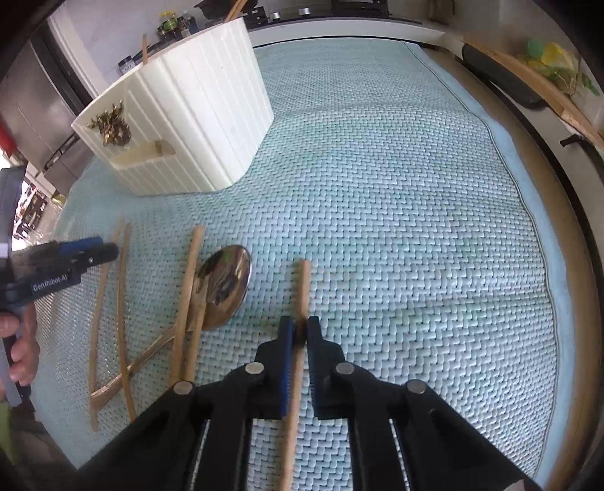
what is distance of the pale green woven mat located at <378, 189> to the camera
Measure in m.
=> Roughly 0.165 m from the viewpoint.
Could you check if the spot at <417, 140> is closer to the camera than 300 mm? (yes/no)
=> Yes
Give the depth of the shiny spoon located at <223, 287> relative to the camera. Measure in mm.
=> Depth: 147 mm.
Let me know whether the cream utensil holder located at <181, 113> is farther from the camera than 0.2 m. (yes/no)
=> No
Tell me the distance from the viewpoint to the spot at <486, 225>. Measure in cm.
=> Maybe 13.7 cm.
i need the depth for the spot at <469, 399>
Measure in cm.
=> I'd estimate 9.5 cm.
